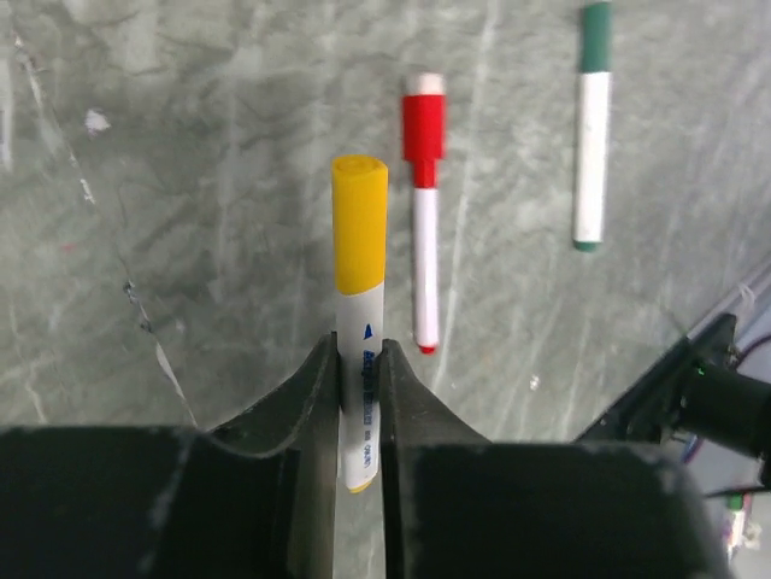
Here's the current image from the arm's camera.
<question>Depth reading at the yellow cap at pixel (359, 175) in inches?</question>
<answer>3.7</answer>
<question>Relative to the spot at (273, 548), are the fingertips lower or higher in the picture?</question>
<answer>higher</answer>
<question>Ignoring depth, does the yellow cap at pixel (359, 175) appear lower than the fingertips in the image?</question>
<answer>no</answer>
